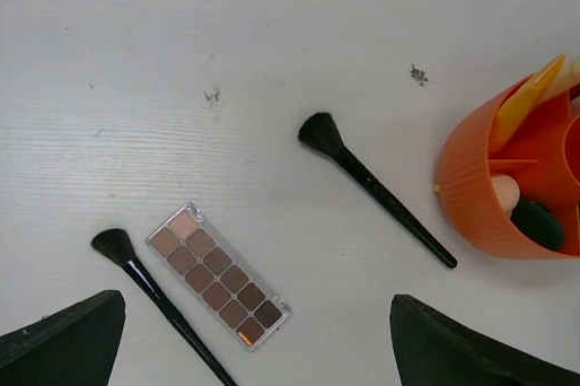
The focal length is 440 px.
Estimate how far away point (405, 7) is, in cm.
42.3
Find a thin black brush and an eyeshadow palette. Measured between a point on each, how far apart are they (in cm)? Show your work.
Thin black brush: pixel (113, 244), depth: about 35.8 cm
Eyeshadow palette: pixel (186, 240), depth: about 37.5 cm
Difference across the image: about 5.7 cm
Depth difference = 37.5 - 35.8 = 1.7 cm
Total distance = sqrt(difference across the image^2 + depth difference^2) = sqrt(5.7^2 + 1.7^2) = 5.9 cm
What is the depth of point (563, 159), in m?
0.302
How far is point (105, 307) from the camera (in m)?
0.134
